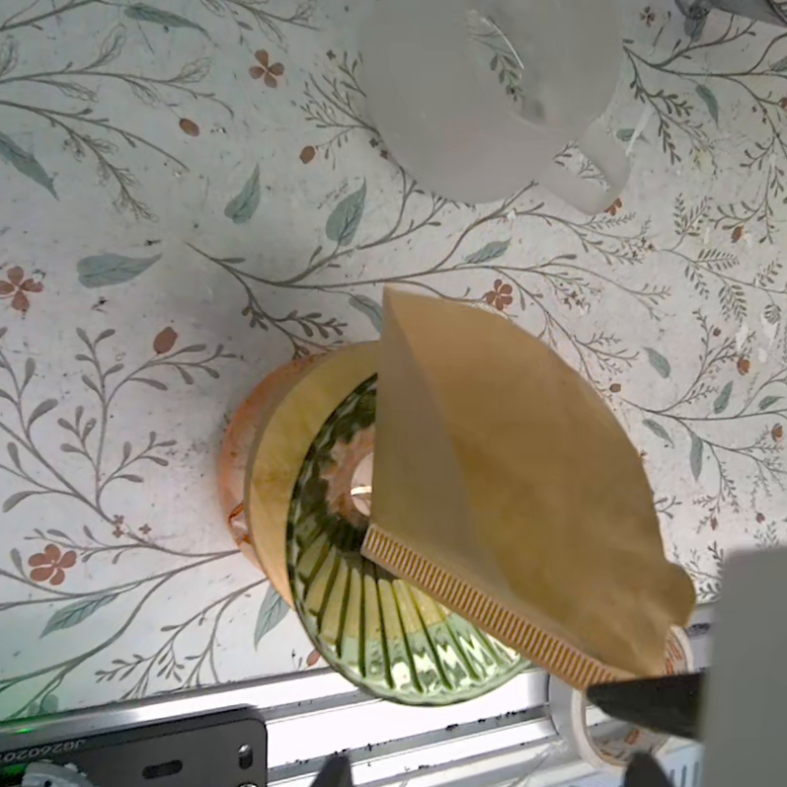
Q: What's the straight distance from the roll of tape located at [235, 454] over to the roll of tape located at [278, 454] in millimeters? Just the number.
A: 95
